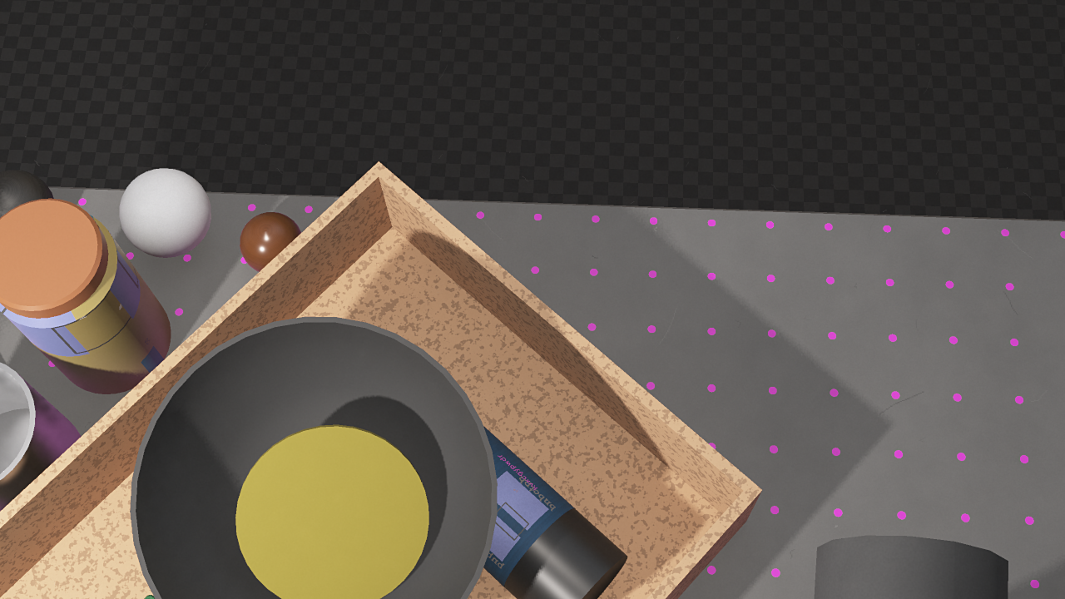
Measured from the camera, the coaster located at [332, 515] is 77.1 centimetres away.
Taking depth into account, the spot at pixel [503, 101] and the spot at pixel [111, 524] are 112.9 centimetres apart.
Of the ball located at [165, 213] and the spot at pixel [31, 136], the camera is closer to the ball located at [165, 213].
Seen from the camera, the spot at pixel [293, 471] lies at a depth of 76.5 centimetres.
